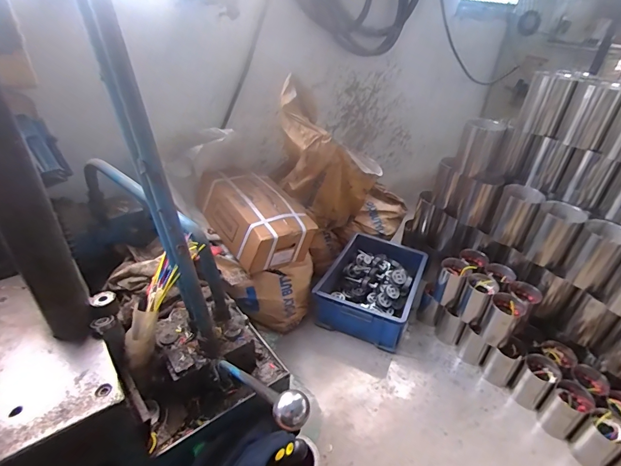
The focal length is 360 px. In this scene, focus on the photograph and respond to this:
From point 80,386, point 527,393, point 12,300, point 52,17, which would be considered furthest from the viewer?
point 527,393

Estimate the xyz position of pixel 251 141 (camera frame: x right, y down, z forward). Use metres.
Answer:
(-0.210, -0.333, 1.329)

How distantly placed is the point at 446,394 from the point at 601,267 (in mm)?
533

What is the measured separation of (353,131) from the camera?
157.6 centimetres

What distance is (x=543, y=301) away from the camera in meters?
1.04

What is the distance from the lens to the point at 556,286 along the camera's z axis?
1003mm

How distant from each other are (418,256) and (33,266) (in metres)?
1.09

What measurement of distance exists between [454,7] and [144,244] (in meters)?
1.58

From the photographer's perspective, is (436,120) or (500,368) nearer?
(500,368)

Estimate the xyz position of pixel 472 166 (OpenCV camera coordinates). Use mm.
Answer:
(522, -212, 1130)

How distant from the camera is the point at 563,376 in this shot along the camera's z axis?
94.7cm

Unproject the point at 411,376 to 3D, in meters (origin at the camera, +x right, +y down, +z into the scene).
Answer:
(0.294, 0.416, 1.031)

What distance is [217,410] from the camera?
2.322 feet

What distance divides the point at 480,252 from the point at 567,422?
0.52 meters

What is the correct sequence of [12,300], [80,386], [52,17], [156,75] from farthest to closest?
[156,75] → [52,17] → [12,300] → [80,386]

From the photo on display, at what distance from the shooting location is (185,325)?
2.408 ft

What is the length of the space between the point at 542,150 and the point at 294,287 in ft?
2.80

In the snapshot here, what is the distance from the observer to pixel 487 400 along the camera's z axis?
0.99 metres

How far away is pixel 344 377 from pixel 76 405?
0.69m

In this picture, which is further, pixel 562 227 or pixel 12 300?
pixel 562 227

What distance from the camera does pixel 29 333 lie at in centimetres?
60.0

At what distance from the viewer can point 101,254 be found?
94.0 centimetres

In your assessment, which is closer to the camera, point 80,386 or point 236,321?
point 80,386
